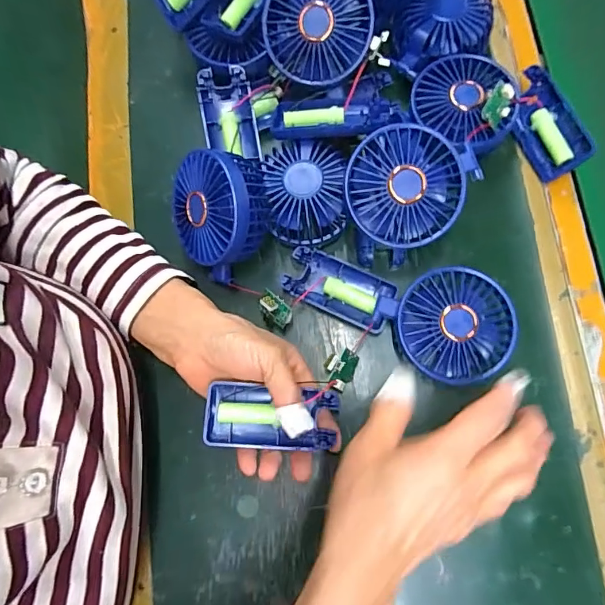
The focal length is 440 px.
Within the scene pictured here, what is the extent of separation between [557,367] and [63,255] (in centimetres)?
38.6

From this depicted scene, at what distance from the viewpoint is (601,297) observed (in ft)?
1.167

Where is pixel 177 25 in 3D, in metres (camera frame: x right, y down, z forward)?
(-0.109, -0.242, 0.395)

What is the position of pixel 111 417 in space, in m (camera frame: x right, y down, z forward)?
(-0.117, 0.071, 0.273)

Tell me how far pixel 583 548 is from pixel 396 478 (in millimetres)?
207

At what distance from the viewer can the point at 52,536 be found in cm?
22.8

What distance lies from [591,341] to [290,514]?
10.95 inches

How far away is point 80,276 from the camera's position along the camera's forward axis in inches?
12.65

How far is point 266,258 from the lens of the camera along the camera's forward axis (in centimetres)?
38.2

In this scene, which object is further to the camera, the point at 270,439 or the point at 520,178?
the point at 520,178

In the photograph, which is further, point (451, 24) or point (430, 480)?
point (451, 24)

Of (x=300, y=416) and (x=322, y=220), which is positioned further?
(x=322, y=220)

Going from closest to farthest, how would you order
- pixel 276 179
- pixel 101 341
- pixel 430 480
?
pixel 430 480 → pixel 101 341 → pixel 276 179

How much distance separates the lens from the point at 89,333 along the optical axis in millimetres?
277

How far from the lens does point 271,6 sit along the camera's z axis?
35.2cm

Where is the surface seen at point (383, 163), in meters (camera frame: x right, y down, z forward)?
(0.059, -0.100, 0.318)

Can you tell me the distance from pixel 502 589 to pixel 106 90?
55.8cm

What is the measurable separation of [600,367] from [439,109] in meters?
0.247

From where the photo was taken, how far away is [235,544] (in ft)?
1.099

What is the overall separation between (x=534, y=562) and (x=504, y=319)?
18.3 centimetres

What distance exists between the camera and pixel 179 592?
0.332 meters

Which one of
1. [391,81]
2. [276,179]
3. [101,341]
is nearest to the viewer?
[101,341]

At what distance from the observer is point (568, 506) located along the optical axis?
1.055 feet
